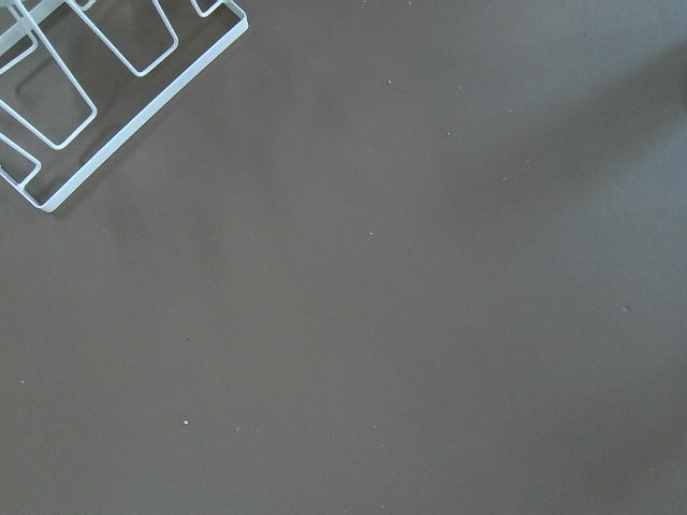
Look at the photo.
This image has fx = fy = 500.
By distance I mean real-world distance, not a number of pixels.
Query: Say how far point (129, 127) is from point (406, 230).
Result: A straight line from point (129, 127) to point (406, 230) would be 9.4 inches long.
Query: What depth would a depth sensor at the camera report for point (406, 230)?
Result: Relative to the camera, point (406, 230) sits at a depth of 15.9 inches.
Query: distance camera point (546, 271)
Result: The z-distance from the camera to point (546, 271) is 15.9 inches.
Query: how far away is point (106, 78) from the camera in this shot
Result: The estimated depth of point (106, 78) from the camera is 16.1 inches.
